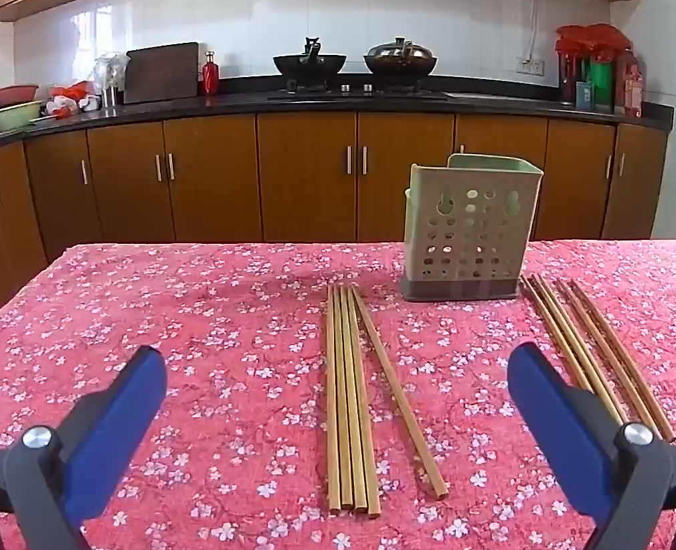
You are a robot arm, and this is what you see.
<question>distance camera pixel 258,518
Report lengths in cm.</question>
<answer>About 20.1 cm.</answer>
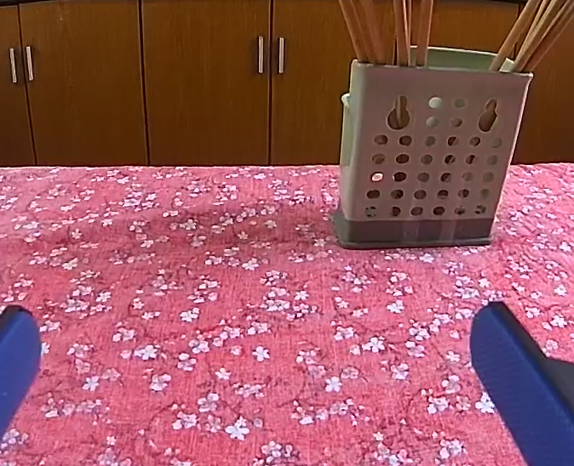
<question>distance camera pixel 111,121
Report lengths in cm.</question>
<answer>About 149.0 cm.</answer>
